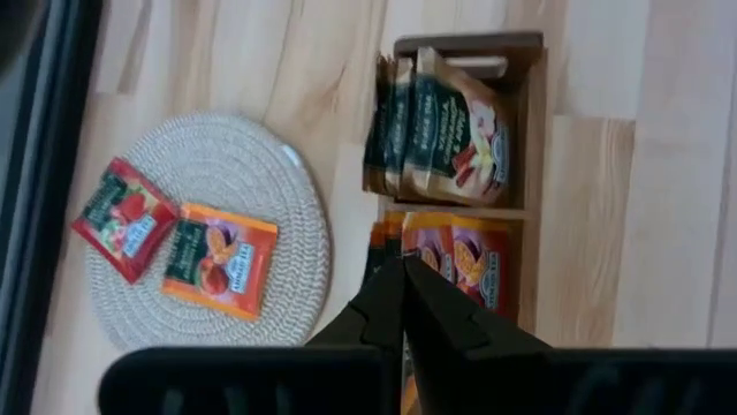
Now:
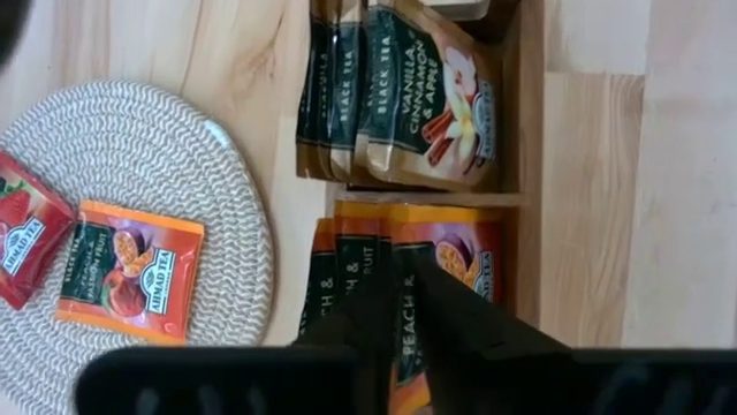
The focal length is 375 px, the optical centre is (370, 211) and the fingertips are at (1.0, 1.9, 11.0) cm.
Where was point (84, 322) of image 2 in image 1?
[179, 297]
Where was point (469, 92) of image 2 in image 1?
[489, 133]
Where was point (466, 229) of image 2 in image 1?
[478, 235]
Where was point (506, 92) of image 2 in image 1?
[519, 131]
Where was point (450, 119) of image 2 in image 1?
[473, 153]
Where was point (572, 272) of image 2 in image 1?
[571, 275]
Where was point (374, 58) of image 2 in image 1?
[420, 109]
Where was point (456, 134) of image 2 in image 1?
[477, 164]
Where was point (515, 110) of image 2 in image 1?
[524, 146]
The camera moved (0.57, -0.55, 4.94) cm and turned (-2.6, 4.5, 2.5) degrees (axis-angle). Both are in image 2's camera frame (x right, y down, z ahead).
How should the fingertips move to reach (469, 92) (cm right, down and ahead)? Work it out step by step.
In image 1: (489, 133)
Lens distortion: small
With the camera's turn undone = (489, 133) rotated by (2.6, -4.5, -2.5) degrees = (455, 112)
Disparity in y = 112 - 92 = 20 px
Pixels from centre = 112 - 211 = -99 px
Depth = (focal length * move down - pixels from centre * move ahead) / disparity = (375 * (-0.55) - (-99) * 4.94) / 20 = (-206.25 - (-489.06)) / 20 = 282.81 / 20 = 14.1 cm
Right of the camera = (x - centre x) * depth / focal length = (469 - 370) * 14.1 / 375 = 3.7 cm
Down from the camera = (y - centre y) * depth / focal length = (92 - 211) * 14.1 / 375 = -4.5 cm
From the fingertips = (right, down, depth) - fingertips = (3.7, -4.5, 14.1) - (1.0, 1.9, 11.0) = (2.7, -6.4, 3.1) cm
Between the fingers? no
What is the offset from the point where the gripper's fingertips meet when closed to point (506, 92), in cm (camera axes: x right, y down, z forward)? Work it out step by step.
In image 1: (519, 131)
Lens distortion: small
With the camera's turn undone = (519, 131) rotated by (2.6, -4.5, -2.5) degrees = (483, 110)
Disparity in x = 483 - 506 = -23 px
Pixels from centre = 483 - 370 = 113 px
Depth = (focal length * move right - pixels from centre * move ahead) / disparity = (375 * 0.57 - 113 * 4.94) / (-23) = (213.75 - 558.22) / (-23) = -344.47 / (-23) = 15.0 cm
Right of the camera = (x - centre x) * depth / focal length = (506 - 370) * 15.0 / 375 = 5.4 cm
Down from the camera = (y - centre y) * depth / focal length = (92 - 211) * 15.0 / 375 = -4.8 cm
From the fingertips = (right, down, depth) - fingertips = (5.4, -4.8, 15.0) - (1.0, 1.9, 11.0) = (4.4, -6.7, 4.0) cm
Between the fingers? no
